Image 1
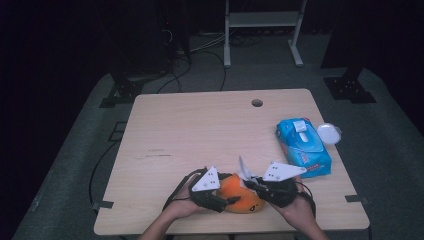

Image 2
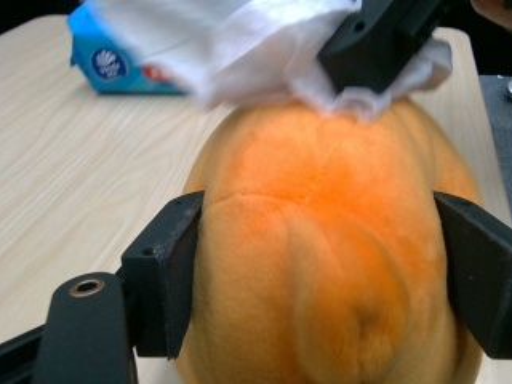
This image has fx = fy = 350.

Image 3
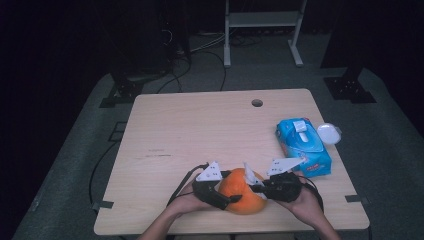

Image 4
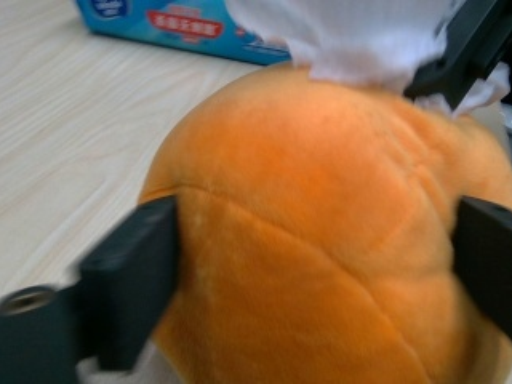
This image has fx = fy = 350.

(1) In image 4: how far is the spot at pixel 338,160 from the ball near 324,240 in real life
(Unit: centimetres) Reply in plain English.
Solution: It's about 1.7 centimetres.
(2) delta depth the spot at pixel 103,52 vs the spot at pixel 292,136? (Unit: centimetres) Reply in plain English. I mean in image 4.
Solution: Around 21.2 centimetres, I think.
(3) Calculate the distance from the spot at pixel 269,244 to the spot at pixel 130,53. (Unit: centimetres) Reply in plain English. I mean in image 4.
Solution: They're about 26.9 centimetres apart.
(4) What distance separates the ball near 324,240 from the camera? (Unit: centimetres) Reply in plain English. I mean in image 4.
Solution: I'd say 7.1 centimetres.
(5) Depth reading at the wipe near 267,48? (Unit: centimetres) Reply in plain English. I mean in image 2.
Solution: Approximately 8.3 centimetres.
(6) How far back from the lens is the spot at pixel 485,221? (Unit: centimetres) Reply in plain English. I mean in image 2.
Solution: Looks like 7.3 centimetres.
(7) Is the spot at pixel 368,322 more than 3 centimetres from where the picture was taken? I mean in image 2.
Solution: yes
